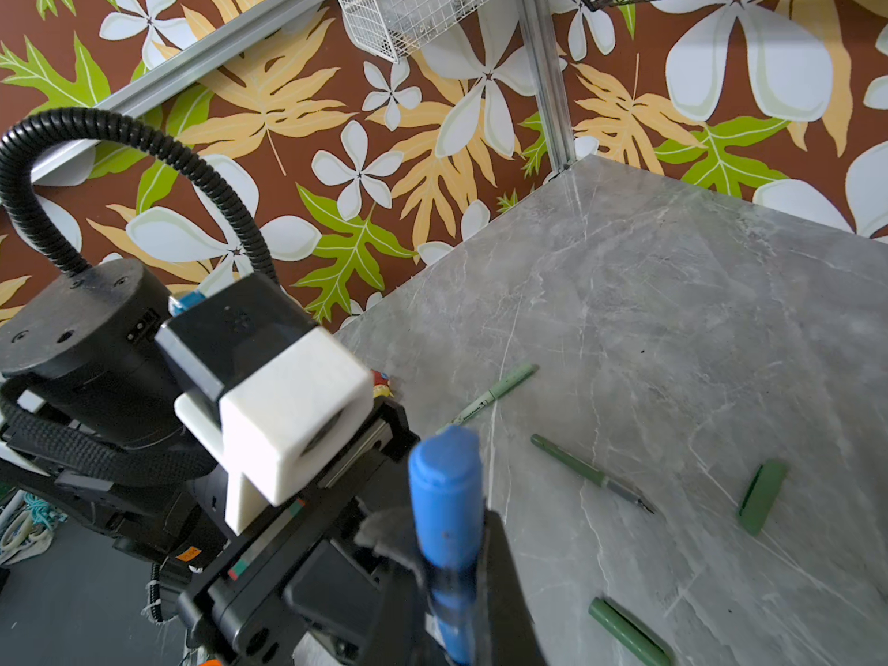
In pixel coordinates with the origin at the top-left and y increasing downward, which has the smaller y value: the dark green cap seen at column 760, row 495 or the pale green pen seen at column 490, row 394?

The pale green pen.

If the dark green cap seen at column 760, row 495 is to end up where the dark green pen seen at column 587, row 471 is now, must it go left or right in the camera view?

Left.

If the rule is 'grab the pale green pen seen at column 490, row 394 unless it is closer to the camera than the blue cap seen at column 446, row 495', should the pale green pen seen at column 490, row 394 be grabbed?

Yes.

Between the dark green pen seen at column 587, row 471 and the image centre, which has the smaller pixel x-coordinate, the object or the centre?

The centre.

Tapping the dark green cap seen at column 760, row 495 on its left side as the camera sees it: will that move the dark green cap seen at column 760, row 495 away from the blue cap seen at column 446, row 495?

Yes.

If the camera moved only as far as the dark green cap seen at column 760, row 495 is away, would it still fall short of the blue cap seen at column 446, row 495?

No.

